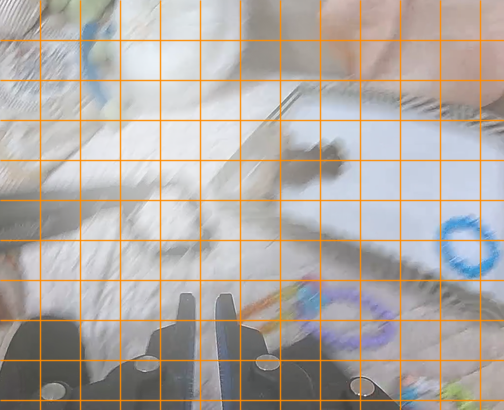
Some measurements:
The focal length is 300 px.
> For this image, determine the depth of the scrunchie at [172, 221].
35.5 cm.
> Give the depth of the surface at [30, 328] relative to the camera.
27.2 cm.
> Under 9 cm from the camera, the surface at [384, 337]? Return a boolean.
False
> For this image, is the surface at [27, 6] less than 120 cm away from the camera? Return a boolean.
True
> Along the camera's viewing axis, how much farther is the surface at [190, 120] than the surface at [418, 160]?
22.1 cm.
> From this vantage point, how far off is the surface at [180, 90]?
53.8 cm.
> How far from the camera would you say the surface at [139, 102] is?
62.0 cm.
